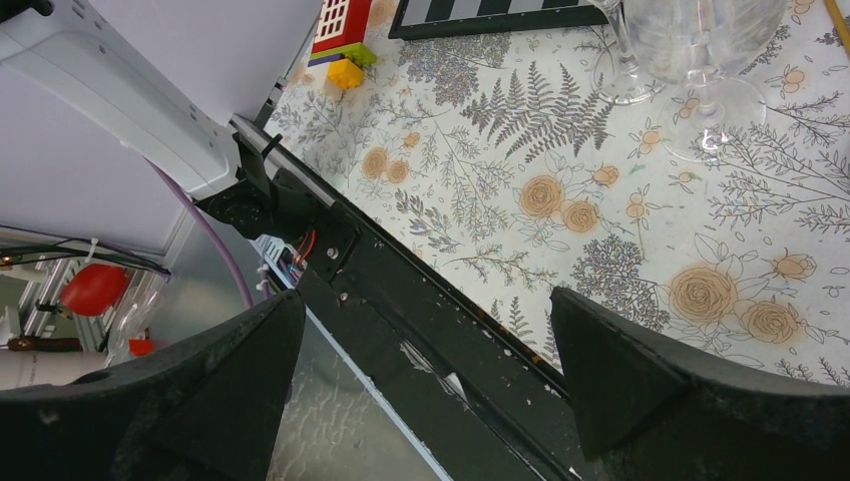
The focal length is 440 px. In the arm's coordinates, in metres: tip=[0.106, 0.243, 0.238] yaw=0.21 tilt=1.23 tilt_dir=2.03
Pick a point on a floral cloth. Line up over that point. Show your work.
Floral cloth: pixel (520, 177)
Where the gripper would land: (601, 336)
Gap right in the picture ≈ -0.057 m
Gap up in the picture ≈ 0.147 m
Picture right, in the arm's axes = (cos(yaw), sin(yaw)) = (cos(0.21), sin(0.21)) = (0.978, 0.208)
Picture up, in the arm's axes = (-sin(yaw), cos(yaw)) = (-0.208, 0.978)
Move = gap right · picture right + gap up · picture up = -0.057 · (0.978, 0.208) + 0.147 · (-0.208, 0.978) = (-0.086, 0.132) m
Target = tip + move = (0.106, 0.243) + (-0.086, 0.132) = (0.020, 0.375) m
Distance to move = √((-0.086)² + 0.132²) = 0.158 m
Already lined up (within 0.02 m)? 0.158 ≥ 0.02, so no
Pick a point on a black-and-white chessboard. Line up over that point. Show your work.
Black-and-white chessboard: pixel (429, 19)
Where the gripper would land: (601, 336)
Gap right in the picture ≈ -0.142 m
Gap up in the picture ≈ 0.354 m
Picture right, in the arm's axes = (cos(yaw), sin(yaw)) = (cos(0.21), sin(0.21)) = (0.978, 0.208)
Picture up, in the arm's axes = (-sin(yaw), cos(yaw)) = (-0.208, 0.978)
Move = gap right · picture right + gap up · picture up = -0.142 · (0.978, 0.208) + 0.354 · (-0.208, 0.978) = (-0.213, 0.317) m
Target = tip + move = (0.106, 0.243) + (-0.213, 0.317) = (-0.107, 0.560) m
Distance to move = √((-0.213)² + 0.317²) = 0.382 m
Already lined up (within 0.02 m)? 0.382 ≥ 0.02, so no
